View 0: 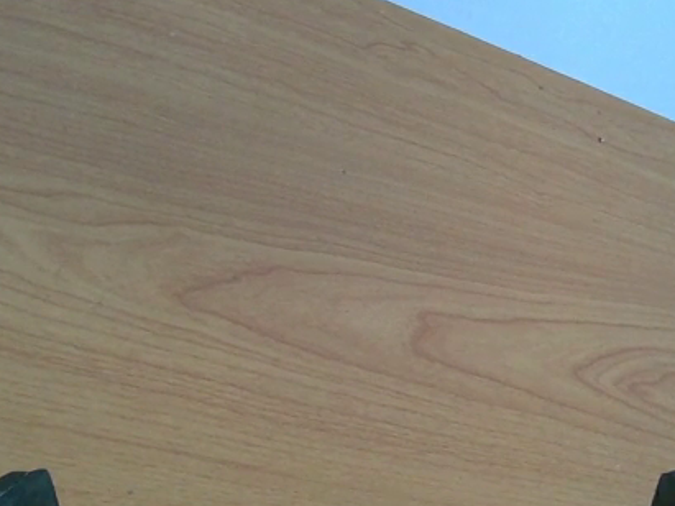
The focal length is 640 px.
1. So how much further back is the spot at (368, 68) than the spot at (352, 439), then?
9.2 centimetres
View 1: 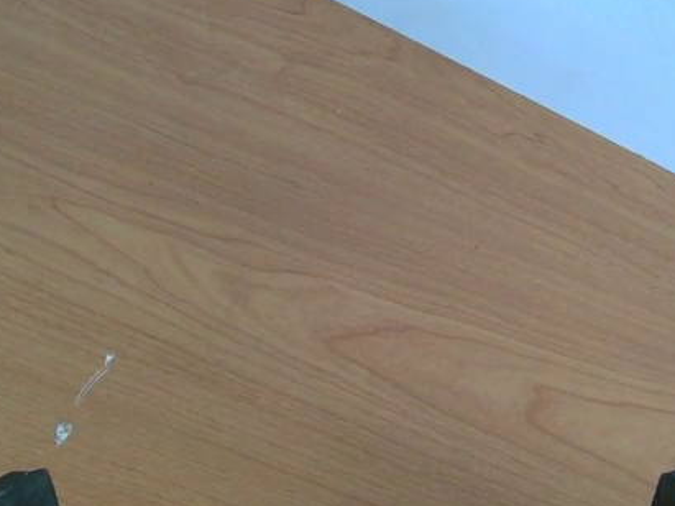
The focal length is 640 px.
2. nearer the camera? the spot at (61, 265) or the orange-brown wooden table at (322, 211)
the spot at (61, 265)
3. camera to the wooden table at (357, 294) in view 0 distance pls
29.4 centimetres
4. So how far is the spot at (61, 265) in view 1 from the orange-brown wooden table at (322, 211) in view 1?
12.5 centimetres
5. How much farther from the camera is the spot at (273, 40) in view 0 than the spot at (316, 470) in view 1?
7.4 centimetres
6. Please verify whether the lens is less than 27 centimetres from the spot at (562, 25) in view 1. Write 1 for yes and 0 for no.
0
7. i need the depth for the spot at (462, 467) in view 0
27.5 centimetres
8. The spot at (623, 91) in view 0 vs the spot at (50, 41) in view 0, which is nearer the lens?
the spot at (50, 41) in view 0
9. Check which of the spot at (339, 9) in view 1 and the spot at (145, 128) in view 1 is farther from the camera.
the spot at (339, 9) in view 1
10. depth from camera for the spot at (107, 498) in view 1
23.8 centimetres
